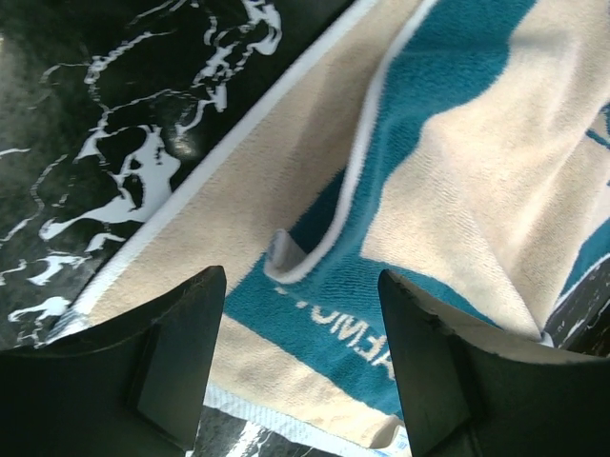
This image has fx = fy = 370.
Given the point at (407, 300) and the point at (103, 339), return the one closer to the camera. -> the point at (103, 339)
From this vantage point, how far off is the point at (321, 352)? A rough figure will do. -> 23 cm
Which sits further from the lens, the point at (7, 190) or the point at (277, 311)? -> the point at (277, 311)
